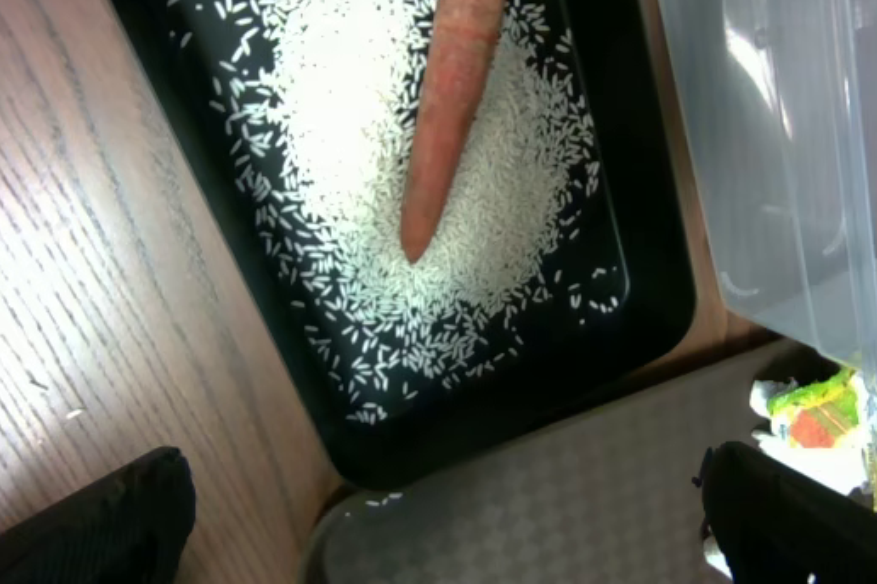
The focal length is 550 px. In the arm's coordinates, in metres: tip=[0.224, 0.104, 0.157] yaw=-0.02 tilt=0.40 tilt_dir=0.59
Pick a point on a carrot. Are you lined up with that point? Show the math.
Carrot: pixel (468, 17)
Where the gripper would land: (322, 272)
Gap right in the image: about 0.056 m
Gap up in the image: about 0.104 m
Image right, in the arm's axes = (cos(yaw), sin(yaw)) = (cos(-0.02), sin(-0.02)) = (1.000, -0.020)
Image up, in the arm's axes = (-sin(yaw), cos(yaw)) = (0.020, 1.000)
Move = gap right * image right + gap up * image up = 0.056 * (1.000, -0.020) + 0.104 * (0.020, 1.000) = (0.058, 0.103) m
Target = tip + move = (0.224, 0.104) + (0.058, 0.103) = (0.282, 0.207) m
Distance to move = sqrt(0.058^2 + 0.103^2) = 0.118 m
Lined up (within 0.02 m)? 0.118 >= 0.02, so no
